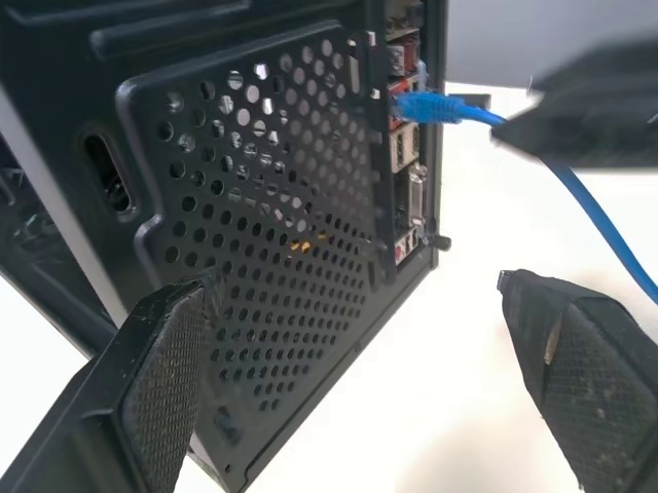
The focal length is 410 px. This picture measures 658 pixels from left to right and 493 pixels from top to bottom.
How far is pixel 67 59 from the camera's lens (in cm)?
8.4

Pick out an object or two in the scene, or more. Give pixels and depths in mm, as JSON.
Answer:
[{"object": "perforated grille", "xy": [267, 225], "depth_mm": 143}]

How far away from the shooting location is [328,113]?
153 millimetres

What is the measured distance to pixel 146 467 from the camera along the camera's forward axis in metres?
0.061

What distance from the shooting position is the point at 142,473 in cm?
6.0

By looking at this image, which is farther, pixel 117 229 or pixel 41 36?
pixel 117 229

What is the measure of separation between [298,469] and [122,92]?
0.558ft

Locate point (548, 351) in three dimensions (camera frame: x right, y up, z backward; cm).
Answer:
(4.2, -2.0, -7.8)

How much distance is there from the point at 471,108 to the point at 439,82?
0.048m

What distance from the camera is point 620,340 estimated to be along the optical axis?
6.3 centimetres

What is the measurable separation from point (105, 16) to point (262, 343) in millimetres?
117

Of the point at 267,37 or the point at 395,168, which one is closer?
the point at 267,37

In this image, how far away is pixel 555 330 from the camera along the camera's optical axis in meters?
0.075

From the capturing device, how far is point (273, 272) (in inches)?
6.05

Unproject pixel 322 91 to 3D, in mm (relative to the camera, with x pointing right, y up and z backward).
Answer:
(-2, 57, -147)

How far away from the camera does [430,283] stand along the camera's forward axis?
0.900 ft

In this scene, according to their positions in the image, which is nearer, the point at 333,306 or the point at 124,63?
the point at 124,63

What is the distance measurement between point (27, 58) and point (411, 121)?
16.7 cm
